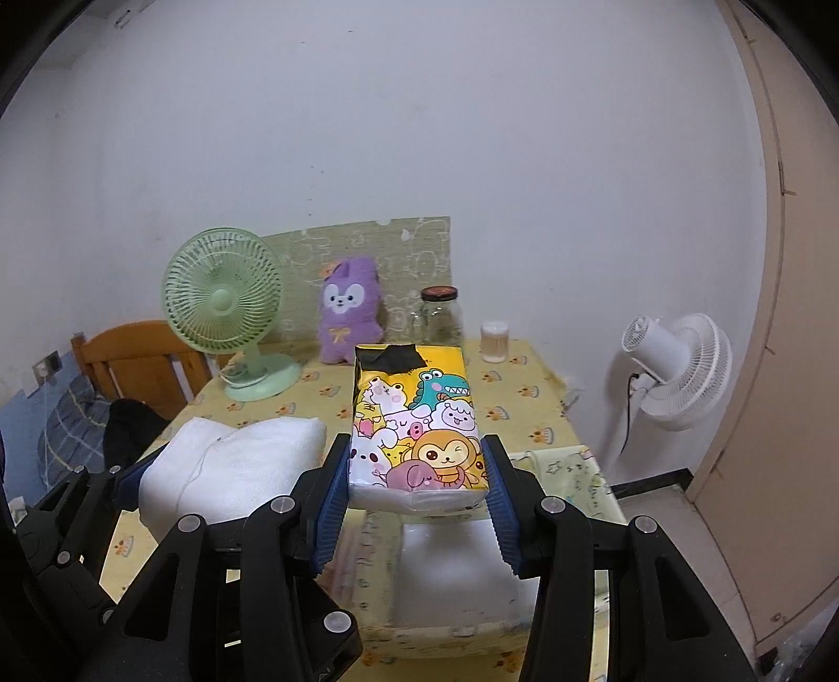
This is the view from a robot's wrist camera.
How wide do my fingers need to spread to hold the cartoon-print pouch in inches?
1.8in
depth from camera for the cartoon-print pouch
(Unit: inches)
4.2in
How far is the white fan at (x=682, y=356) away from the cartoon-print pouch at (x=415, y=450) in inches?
28.0in
